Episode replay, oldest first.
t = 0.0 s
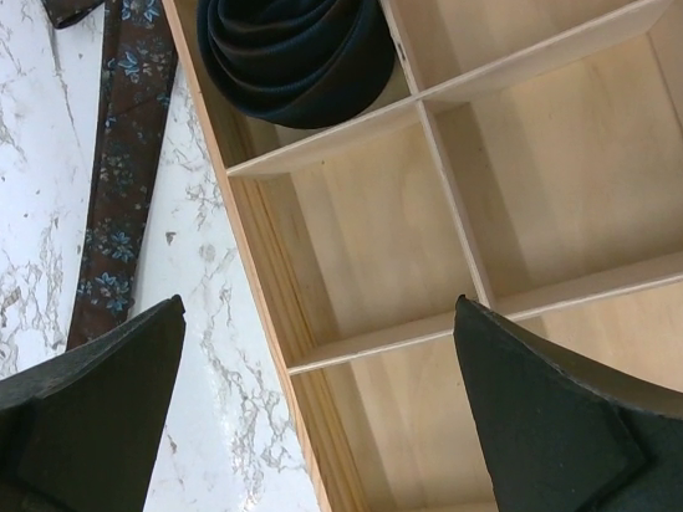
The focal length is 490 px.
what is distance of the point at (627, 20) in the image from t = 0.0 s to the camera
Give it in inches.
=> 8.1 inches
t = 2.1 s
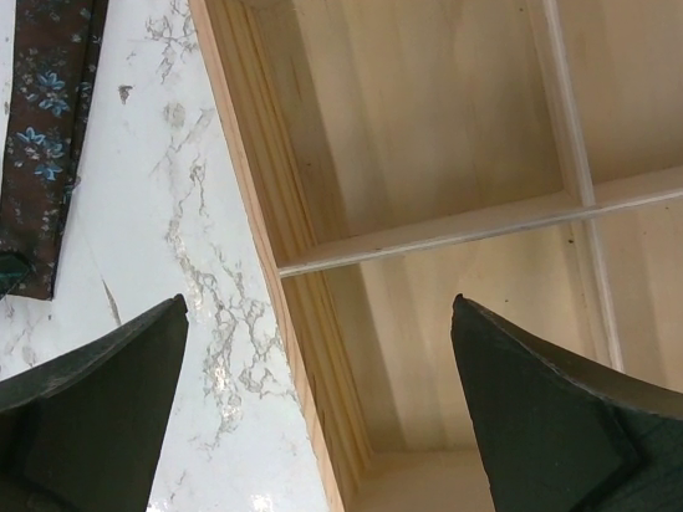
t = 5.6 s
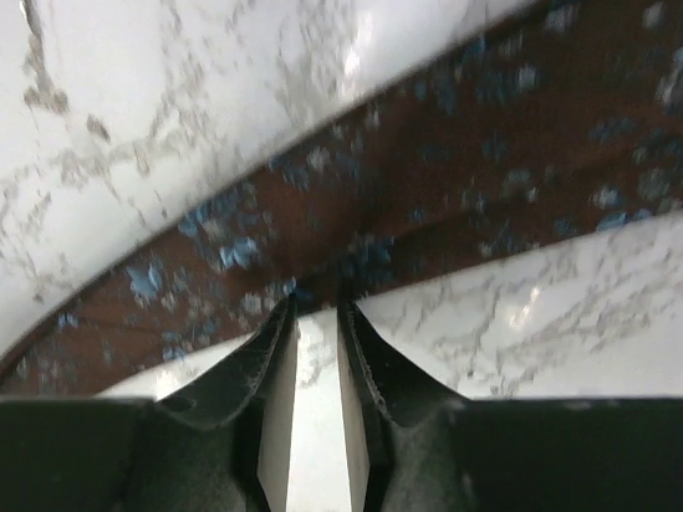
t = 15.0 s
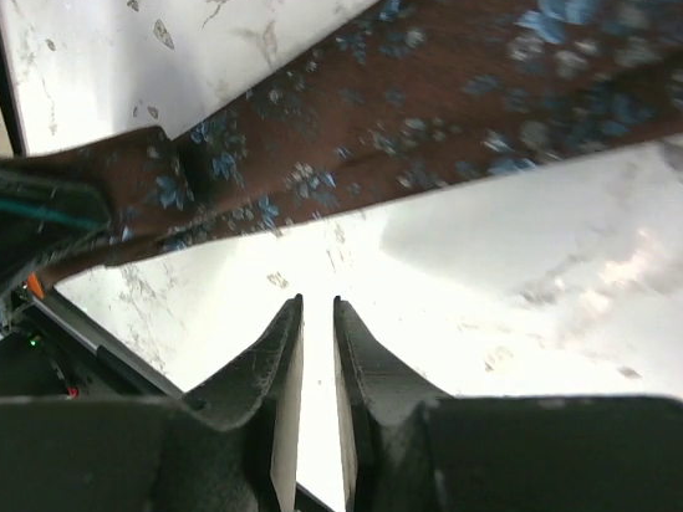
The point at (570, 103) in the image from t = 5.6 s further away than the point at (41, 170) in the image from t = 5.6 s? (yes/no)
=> No
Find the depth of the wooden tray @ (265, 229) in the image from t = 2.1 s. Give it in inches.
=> 7.1 inches
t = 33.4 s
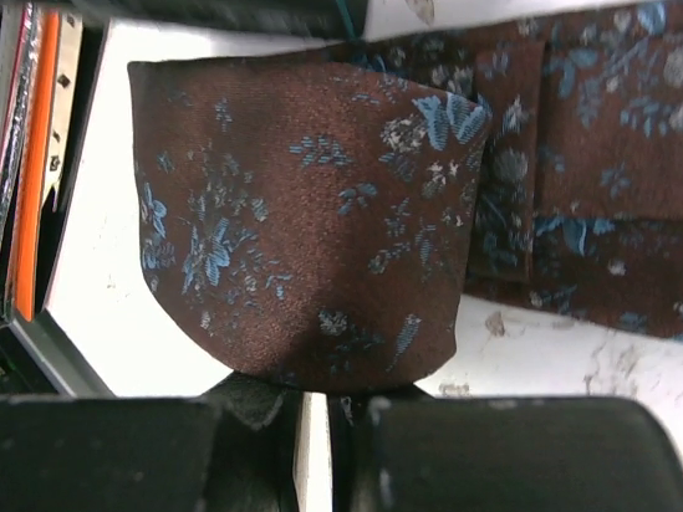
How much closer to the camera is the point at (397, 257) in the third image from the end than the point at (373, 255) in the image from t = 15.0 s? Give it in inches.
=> 1.5 inches
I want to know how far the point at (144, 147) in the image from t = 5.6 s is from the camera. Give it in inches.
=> 5.8 inches
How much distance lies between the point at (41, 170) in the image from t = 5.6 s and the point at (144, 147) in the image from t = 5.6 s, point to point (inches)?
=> 1.9 inches
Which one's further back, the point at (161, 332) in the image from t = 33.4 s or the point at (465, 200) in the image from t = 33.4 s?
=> The point at (161, 332) in the image from t = 33.4 s
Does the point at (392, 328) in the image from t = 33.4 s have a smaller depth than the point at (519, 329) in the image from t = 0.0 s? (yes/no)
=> Yes
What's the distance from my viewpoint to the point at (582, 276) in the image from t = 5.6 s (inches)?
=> 5.0 inches
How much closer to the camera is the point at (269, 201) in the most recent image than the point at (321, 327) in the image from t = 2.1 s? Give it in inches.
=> 5.0 inches
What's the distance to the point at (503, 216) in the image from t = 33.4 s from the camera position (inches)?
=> 4.1 inches
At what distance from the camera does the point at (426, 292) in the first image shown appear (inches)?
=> 10.9 inches
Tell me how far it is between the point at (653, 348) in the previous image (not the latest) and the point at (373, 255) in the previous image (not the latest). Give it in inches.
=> 3.4 inches
